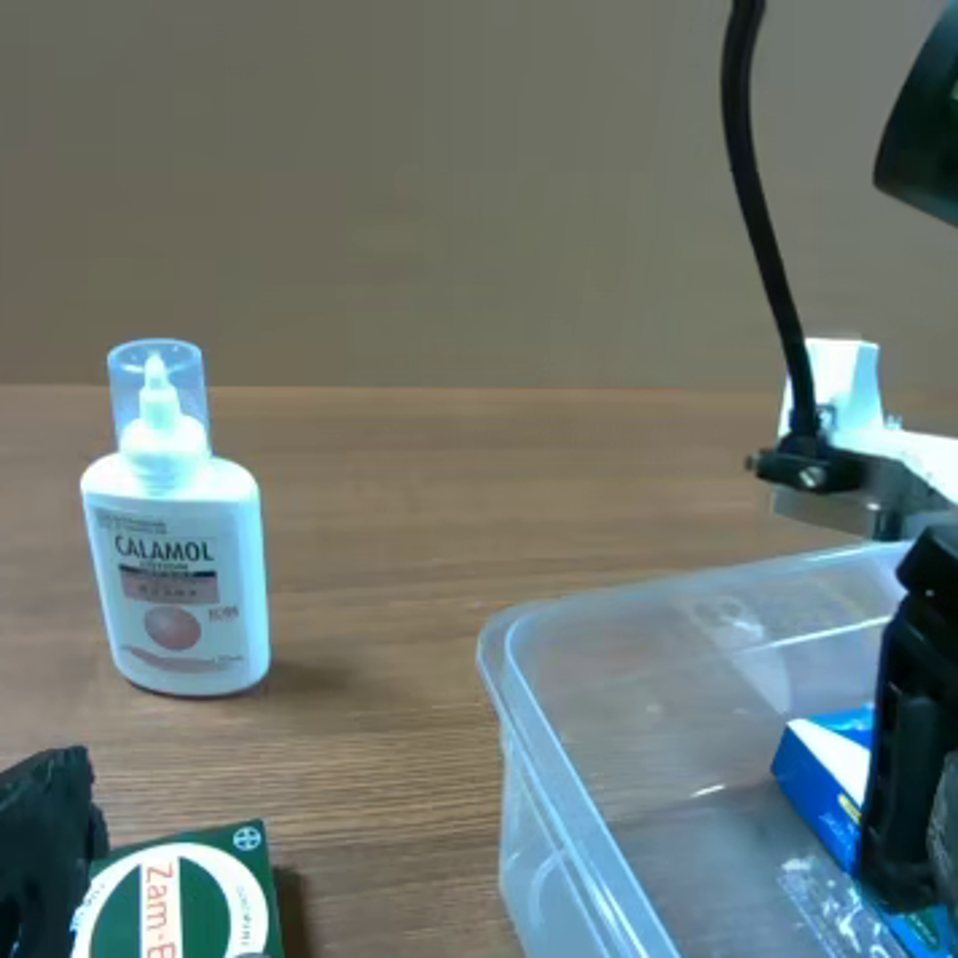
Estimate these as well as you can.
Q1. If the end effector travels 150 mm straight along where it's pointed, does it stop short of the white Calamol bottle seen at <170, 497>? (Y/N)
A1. Y

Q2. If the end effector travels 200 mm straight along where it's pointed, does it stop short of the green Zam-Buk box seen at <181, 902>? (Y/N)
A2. N

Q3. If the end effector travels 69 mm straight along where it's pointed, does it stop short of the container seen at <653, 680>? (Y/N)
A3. Y

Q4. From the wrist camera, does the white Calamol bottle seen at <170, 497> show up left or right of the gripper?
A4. left

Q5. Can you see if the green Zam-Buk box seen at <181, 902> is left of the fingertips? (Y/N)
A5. Y

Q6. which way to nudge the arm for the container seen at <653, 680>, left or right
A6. right

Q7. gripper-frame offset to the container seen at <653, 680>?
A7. right: 45 mm, down: 113 mm and forward: 161 mm

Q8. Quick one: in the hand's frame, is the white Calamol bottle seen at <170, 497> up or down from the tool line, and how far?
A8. down: 61 mm

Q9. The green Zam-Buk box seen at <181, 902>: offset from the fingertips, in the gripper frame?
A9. left: 92 mm, down: 135 mm and forward: 92 mm

